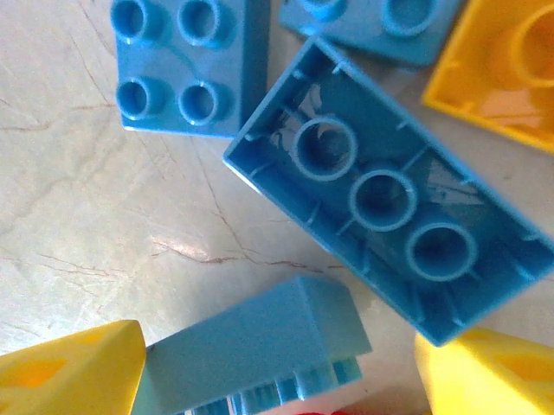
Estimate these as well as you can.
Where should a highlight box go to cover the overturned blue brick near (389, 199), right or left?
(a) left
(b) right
(b) right
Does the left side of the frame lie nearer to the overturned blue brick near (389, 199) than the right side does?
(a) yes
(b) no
(b) no
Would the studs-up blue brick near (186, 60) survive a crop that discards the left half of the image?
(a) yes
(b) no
(b) no
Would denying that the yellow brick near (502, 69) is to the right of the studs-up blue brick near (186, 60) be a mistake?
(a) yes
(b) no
(a) yes
